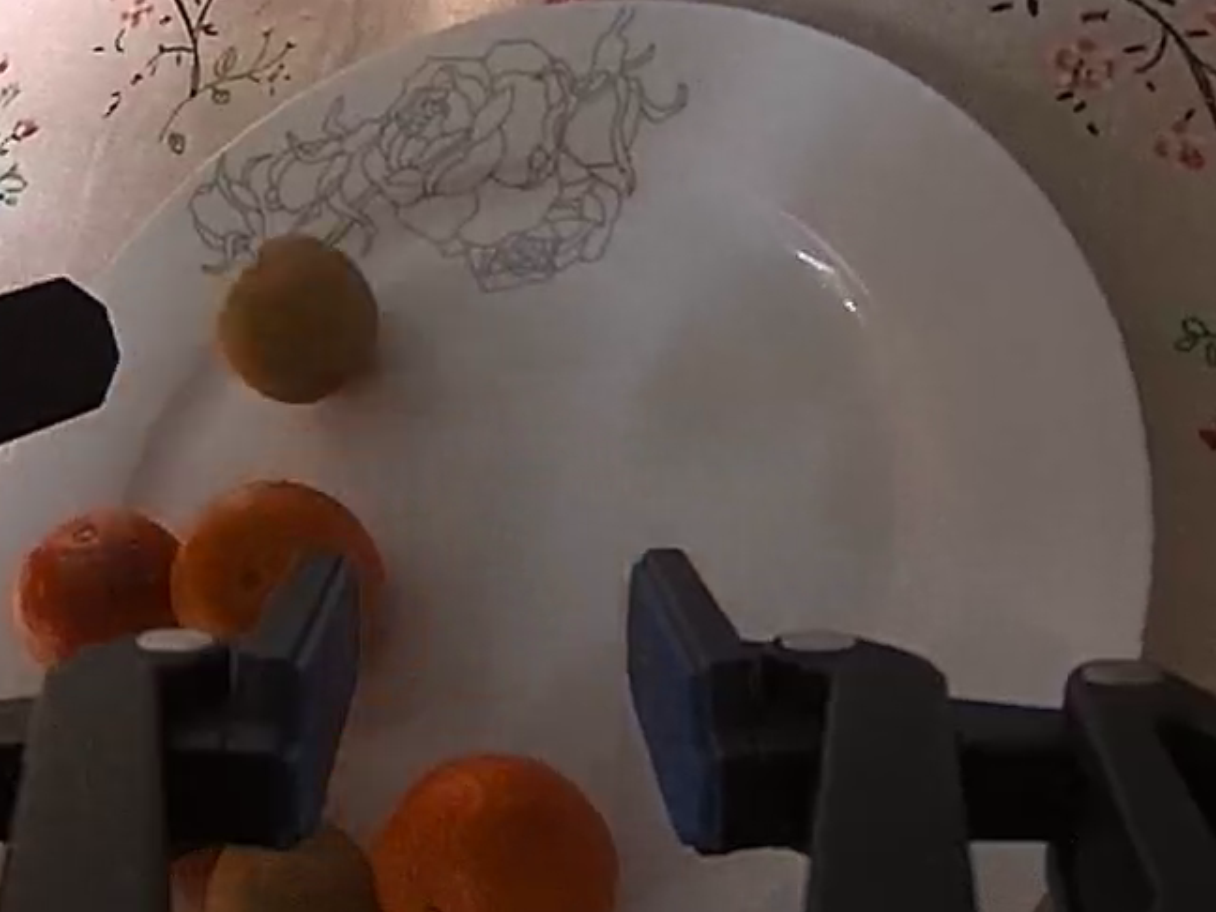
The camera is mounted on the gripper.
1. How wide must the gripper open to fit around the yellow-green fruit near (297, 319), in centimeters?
About 2.9 cm, judging by the image.
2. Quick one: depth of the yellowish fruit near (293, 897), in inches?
It's roughly 6.9 in from the lens.
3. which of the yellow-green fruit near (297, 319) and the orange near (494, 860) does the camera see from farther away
The yellow-green fruit, by depth.
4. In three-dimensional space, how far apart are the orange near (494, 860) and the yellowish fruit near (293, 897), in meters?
About 0.032 m.
